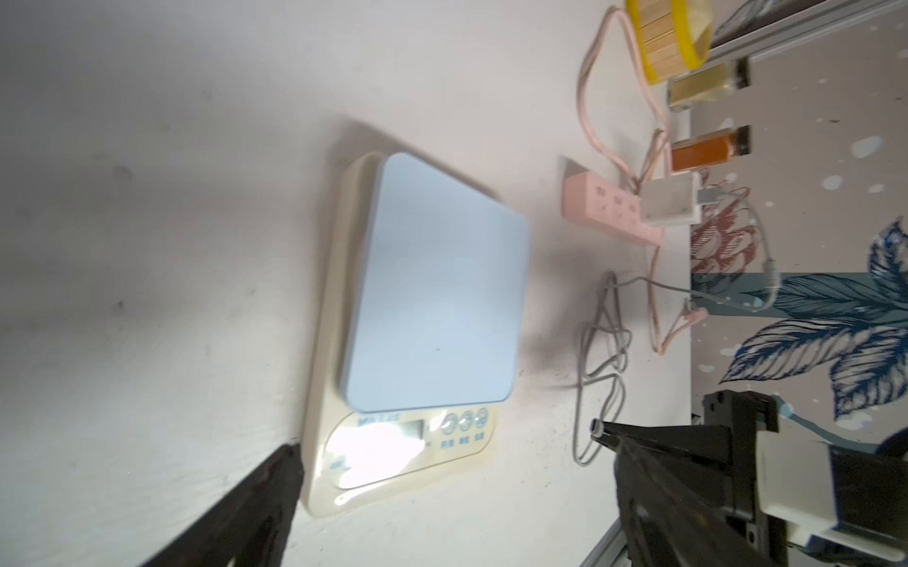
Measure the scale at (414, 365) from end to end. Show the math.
True size ≈ 17.3 cm
Endpoints: (396, 492), (442, 172)
Apparent size = √((442 − 396)² + (492 − 172)²) = 323 px
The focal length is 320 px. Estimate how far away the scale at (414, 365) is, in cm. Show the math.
Distance from the camera = focal length × true size / apparent size = 320 × 17.3 / 323 = 17.1 cm
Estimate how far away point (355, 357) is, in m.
0.148
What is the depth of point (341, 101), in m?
0.178
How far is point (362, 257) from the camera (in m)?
0.156
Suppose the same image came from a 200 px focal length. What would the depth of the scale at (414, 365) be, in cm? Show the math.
Distance from the camera = focal length × true size / apparent size = 200 × 17.3 / 323 = 10.7 cm
